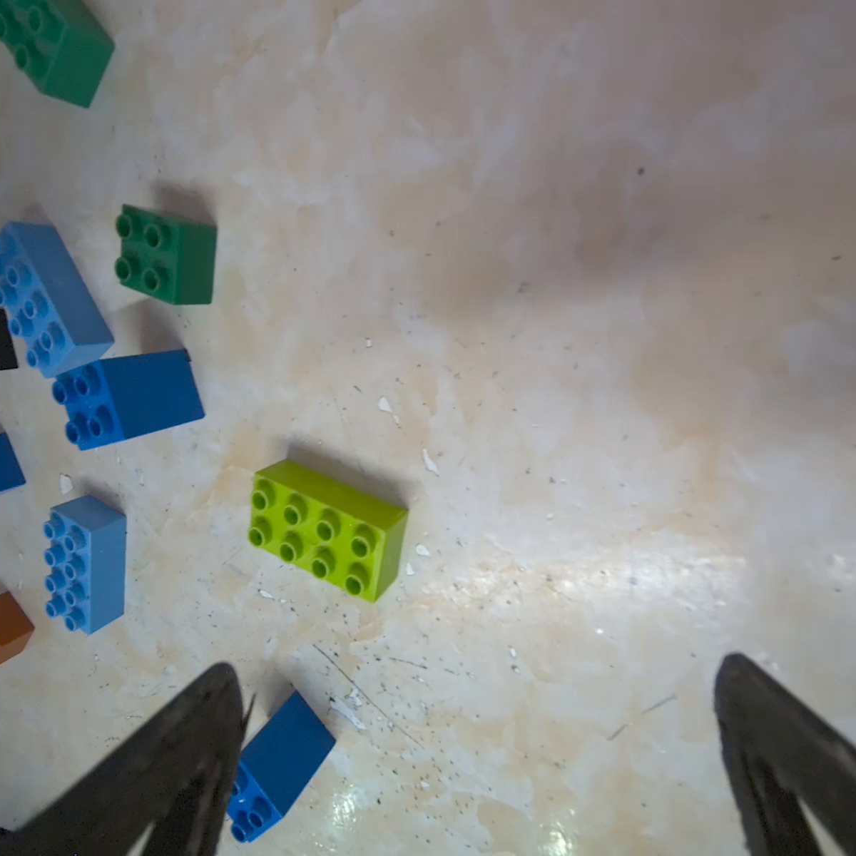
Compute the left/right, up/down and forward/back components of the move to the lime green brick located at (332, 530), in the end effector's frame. 58 mm left; 33 mm down; 85 mm forward.
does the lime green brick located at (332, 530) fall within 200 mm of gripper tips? Yes.
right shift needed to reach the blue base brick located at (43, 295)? No.
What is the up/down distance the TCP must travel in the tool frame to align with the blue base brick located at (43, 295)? 33 mm up.
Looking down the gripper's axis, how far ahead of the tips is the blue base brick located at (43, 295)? ~163 mm.
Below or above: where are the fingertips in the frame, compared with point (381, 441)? Below.
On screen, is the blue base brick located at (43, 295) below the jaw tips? No.
